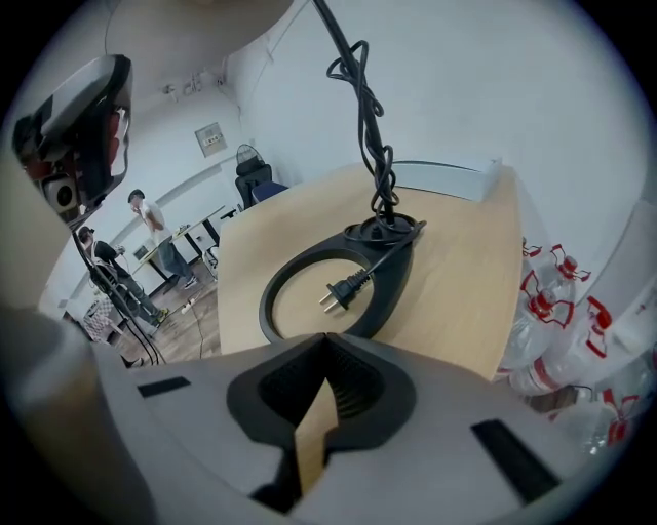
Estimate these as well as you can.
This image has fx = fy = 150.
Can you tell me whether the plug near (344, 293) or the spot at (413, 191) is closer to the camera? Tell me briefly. Should be the plug near (344, 293).
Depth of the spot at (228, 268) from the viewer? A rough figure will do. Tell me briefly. Depth: 291 millimeters.
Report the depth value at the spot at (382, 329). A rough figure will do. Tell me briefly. Looks like 118 millimeters.
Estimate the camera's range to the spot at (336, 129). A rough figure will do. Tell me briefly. Estimated at 984 millimeters.
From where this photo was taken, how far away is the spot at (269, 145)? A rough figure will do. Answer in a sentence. It's about 1866 millimeters away.
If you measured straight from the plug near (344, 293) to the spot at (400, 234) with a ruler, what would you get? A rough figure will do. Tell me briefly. 96 millimeters or so.
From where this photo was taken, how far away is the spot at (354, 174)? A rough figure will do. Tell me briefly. Maybe 665 millimeters.
